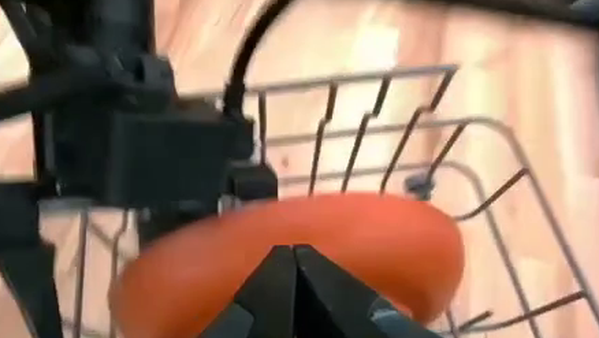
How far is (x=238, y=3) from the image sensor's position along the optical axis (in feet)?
1.831

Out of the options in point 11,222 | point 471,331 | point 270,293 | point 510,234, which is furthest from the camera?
point 510,234

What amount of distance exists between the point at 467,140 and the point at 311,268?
429 mm

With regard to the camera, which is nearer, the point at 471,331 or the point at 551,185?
the point at 471,331

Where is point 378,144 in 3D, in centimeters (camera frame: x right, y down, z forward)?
(7.8, -2.5, 46.6)

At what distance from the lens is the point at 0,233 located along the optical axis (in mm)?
144

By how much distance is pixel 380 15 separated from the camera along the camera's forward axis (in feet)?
1.872

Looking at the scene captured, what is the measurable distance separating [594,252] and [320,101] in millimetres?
290

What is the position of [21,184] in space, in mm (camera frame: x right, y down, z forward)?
(-104, 5, 153)

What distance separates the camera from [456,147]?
474mm

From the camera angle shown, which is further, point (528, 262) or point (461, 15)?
point (461, 15)

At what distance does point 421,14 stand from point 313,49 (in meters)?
0.153

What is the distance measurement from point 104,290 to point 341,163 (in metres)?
0.251

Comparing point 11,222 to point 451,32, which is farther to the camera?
point 451,32

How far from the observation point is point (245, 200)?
0.692 ft

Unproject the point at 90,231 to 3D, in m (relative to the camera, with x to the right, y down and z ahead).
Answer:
(-0.189, 0.057, 0.379)

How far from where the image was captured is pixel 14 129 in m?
0.429

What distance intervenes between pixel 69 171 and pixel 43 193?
0.042ft

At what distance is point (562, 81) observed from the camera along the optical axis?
1.778 ft

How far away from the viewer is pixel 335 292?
0.079 m

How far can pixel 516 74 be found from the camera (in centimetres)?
54.0

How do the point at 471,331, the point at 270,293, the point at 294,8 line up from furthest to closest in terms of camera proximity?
the point at 294,8, the point at 471,331, the point at 270,293
